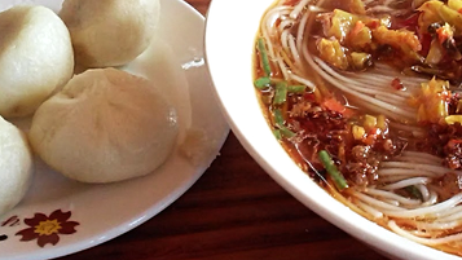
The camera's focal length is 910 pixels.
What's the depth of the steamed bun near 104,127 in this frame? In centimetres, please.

31.3 cm

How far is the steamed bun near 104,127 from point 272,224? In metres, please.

0.067 m

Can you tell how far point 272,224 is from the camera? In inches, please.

12.4 in

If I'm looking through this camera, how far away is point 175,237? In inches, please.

12.2 in

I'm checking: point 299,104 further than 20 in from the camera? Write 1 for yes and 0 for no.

0

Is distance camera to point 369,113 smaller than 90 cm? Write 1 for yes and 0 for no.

1

